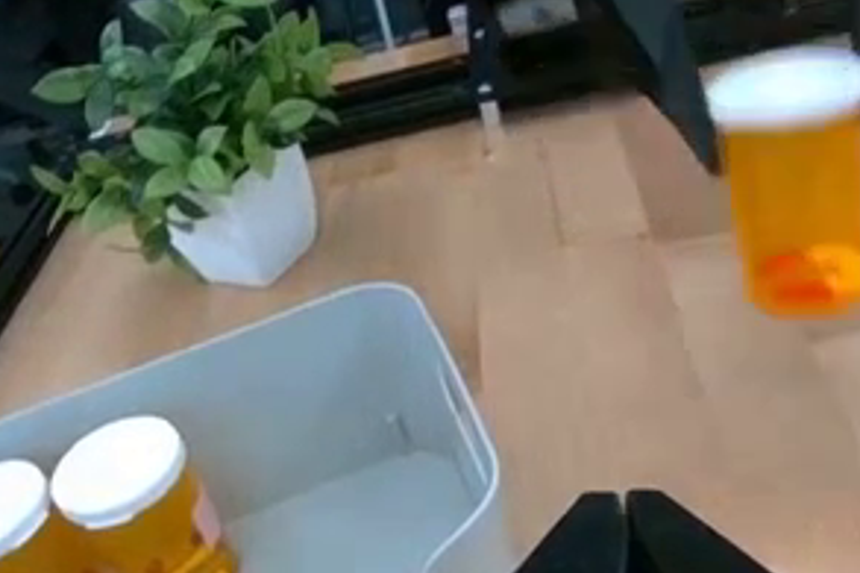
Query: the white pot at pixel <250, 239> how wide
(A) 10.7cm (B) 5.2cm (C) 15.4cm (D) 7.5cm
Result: D
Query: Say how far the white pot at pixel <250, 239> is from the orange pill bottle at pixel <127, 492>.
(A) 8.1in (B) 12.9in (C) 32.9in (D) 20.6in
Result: A
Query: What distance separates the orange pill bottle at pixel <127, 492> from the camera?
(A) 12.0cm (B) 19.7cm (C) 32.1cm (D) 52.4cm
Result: C
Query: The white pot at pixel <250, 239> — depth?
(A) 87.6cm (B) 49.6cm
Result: B
